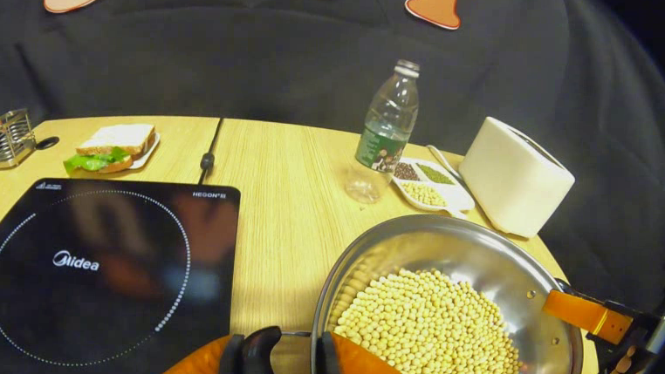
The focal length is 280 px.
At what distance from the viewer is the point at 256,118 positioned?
647 mm

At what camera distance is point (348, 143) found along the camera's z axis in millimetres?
594

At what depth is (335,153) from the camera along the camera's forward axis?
0.53 m

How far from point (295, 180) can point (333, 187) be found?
0.06m

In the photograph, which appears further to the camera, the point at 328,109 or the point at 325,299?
the point at 328,109

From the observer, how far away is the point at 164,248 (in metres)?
0.19

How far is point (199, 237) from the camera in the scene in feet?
0.72

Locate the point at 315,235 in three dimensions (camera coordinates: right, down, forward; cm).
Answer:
(-1.9, 6.5, 32.2)

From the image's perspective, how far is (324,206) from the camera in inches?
14.80

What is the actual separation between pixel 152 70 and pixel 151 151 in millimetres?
312

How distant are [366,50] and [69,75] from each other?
0.76 meters

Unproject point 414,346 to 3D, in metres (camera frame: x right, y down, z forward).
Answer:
(0.078, 0.148, 0.194)

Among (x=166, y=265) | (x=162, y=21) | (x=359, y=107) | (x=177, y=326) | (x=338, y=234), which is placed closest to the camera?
(x=177, y=326)

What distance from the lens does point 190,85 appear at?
55.5 centimetres

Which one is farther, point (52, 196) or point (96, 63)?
point (96, 63)

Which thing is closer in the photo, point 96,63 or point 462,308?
point 462,308

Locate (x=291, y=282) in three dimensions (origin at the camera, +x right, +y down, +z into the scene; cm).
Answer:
(-3.8, 10.5, 25.3)

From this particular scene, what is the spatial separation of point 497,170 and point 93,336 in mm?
594

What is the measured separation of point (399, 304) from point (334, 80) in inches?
22.12

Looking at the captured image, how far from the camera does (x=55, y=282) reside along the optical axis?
122 mm

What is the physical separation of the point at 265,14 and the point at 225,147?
0.36 meters

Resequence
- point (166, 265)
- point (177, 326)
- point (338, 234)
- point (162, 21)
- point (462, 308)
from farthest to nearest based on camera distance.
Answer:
point (162, 21), point (338, 234), point (462, 308), point (166, 265), point (177, 326)

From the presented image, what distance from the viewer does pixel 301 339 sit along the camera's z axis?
0.652ft
